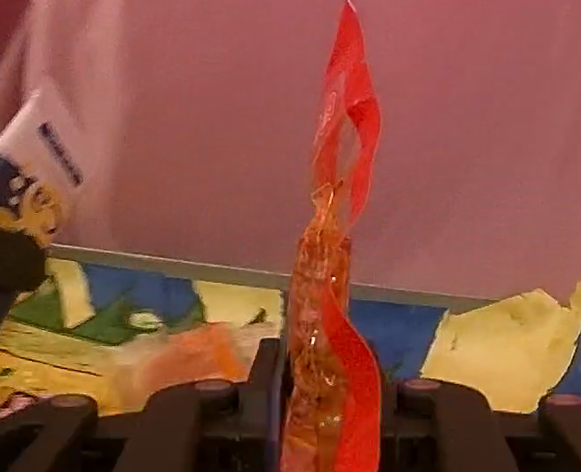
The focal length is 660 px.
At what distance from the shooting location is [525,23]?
0.367 metres

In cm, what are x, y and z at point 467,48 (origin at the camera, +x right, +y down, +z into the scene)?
(10.6, -11.2, 37.1)

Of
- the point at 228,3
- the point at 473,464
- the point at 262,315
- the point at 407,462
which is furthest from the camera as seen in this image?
the point at 262,315

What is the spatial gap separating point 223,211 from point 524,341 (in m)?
0.194

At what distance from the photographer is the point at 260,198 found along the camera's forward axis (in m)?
0.396

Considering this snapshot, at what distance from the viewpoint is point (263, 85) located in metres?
0.367

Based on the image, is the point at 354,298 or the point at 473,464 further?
the point at 354,298

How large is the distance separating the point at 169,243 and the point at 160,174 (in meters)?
0.045

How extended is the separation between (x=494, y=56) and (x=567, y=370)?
19.0 centimetres

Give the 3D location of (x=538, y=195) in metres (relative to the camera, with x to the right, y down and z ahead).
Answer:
(0.158, -0.025, 0.398)

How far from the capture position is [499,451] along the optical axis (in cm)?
7.8

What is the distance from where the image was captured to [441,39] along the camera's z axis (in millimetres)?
368

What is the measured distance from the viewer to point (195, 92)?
366 mm

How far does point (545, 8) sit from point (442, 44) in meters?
0.071

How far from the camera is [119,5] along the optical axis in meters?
0.338

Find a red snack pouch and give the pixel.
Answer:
(340, 356)

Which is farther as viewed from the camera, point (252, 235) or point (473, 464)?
point (252, 235)

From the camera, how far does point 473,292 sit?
411 mm
